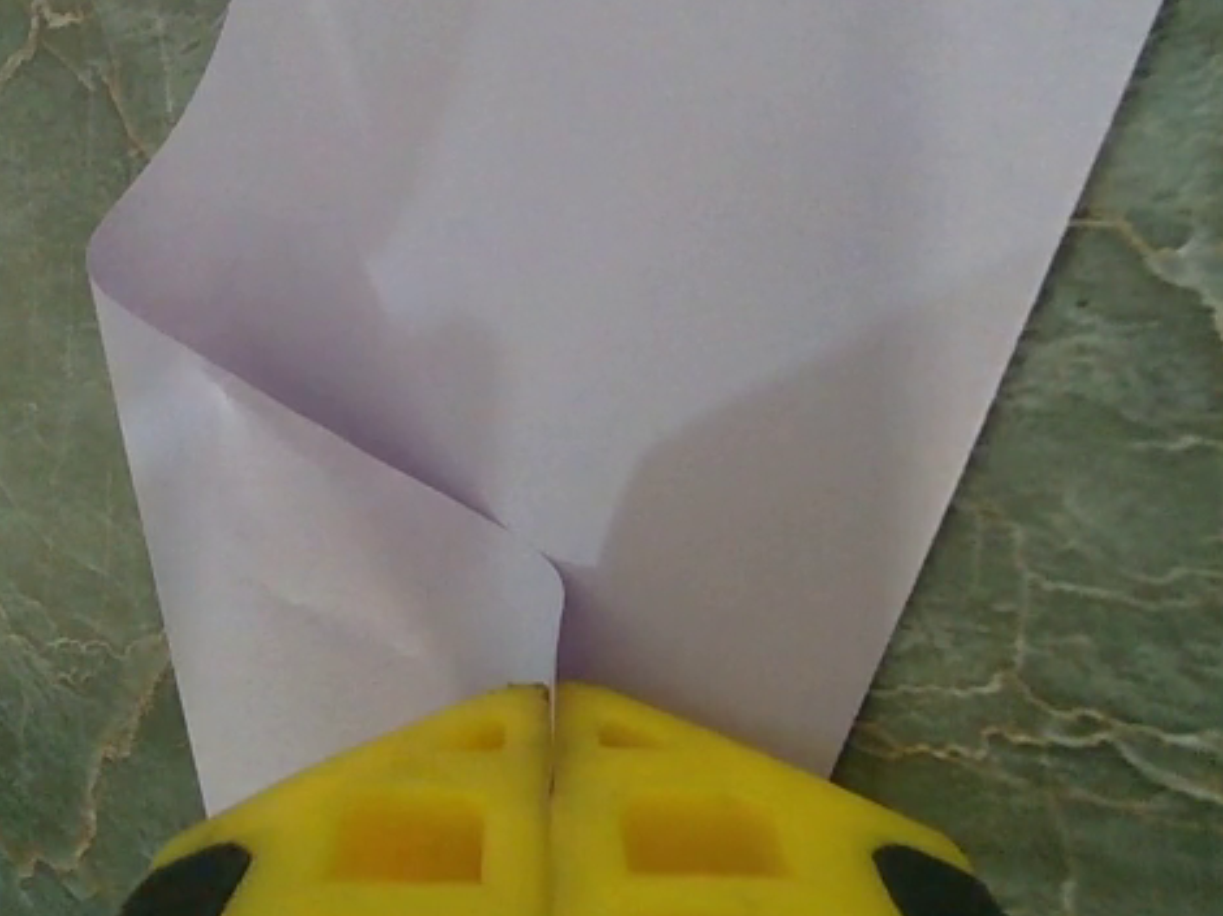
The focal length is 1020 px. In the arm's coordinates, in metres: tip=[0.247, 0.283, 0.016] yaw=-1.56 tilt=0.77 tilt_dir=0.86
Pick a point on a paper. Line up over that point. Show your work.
Paper: at (610, 191)
Going straight down, the gripper lands at: (575, 730)
Error right in the picture ≈ 0.005 m
Error up in the picture ≈ 0.050 m
Picture right, in the arm's axes = (cos(yaw), sin(yaw)) = (cos(-1.56), sin(-1.56)) = (0.011, -1.000)
Picture up, in the arm's axes = (-sin(yaw), cos(yaw)) = (1.000, 0.011)
Move = error right × picture right + error up × picture up = 0.005 × (0.011, -1.000) + 0.050 × (1.000, 0.011) = (0.050, -0.004) m
Goal = tip + move = (0.247, 0.283) + (0.050, -0.004) = (0.297, 0.279) m
Distance to move = √(0.050² + (-0.004)²) = 0.050 m
Lined up to begin with (within 0.02 m)? 0.050 ≥ 0.02, so no
